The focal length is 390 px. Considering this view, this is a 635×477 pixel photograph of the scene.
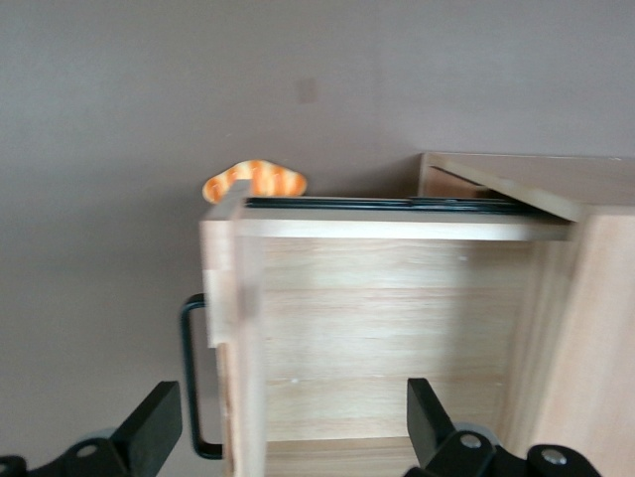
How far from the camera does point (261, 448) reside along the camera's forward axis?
0.392 m

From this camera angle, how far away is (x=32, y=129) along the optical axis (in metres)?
0.495

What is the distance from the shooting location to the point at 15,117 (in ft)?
1.605

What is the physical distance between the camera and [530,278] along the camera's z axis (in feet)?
1.010

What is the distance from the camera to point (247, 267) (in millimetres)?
294

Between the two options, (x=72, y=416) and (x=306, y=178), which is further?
(x=72, y=416)

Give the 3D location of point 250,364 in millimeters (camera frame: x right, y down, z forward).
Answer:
(-59, 100, 323)

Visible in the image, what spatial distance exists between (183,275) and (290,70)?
0.330 m

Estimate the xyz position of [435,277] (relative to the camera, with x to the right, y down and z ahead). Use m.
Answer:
(0.111, 0.032, 0.372)

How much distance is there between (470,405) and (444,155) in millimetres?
305

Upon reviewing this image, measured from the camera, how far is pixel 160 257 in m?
0.565

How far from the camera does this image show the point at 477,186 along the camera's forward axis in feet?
1.289

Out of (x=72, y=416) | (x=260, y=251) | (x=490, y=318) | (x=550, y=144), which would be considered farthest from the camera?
(x=72, y=416)

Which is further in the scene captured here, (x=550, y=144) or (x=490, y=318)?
(x=550, y=144)

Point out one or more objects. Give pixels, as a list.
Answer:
- roll (254, 182)

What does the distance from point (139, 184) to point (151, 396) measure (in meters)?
0.460

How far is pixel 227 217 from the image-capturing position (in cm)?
24.5

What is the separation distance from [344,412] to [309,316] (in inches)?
5.04
